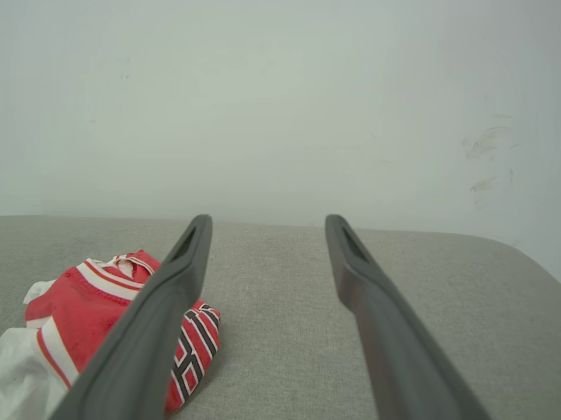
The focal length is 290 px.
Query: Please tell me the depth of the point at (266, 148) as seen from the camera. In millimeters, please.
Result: approx. 623 millimeters
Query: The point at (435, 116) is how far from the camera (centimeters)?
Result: approx. 56.9 centimeters
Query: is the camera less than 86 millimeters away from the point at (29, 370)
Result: no
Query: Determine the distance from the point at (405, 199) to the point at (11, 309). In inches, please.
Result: approx. 27.7 inches
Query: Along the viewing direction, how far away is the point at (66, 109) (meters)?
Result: approx. 0.617 meters
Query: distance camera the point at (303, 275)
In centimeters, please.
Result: approx. 37.3 centimeters
